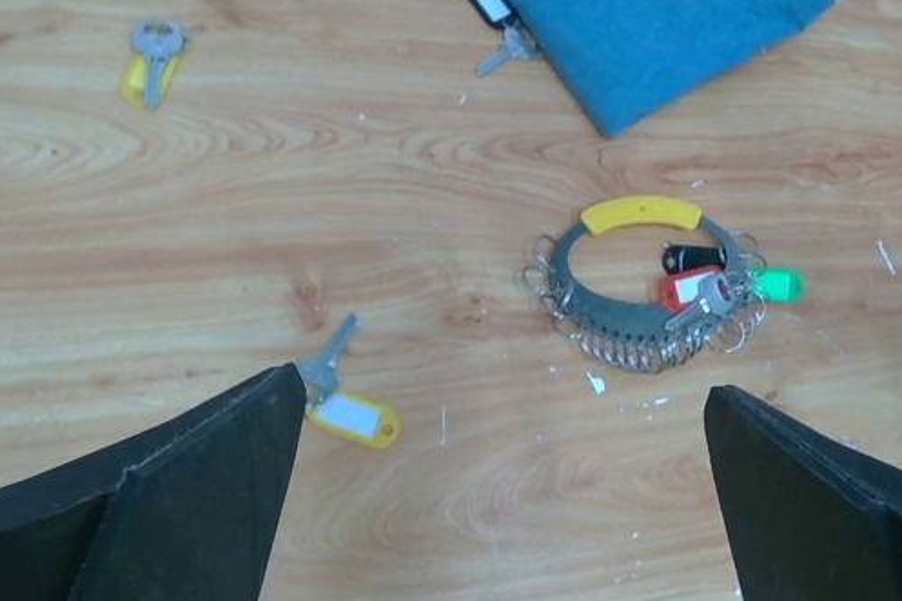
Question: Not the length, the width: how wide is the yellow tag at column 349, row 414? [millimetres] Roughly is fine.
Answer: Measured across, the yellow tag at column 349, row 414 comes to 22 mm.

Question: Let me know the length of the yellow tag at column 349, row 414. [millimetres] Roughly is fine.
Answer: Measured along its longest side, the yellow tag at column 349, row 414 is about 44 mm.

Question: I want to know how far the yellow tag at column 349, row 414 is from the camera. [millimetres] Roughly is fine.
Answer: The depth of the yellow tag at column 349, row 414 is 366 mm.

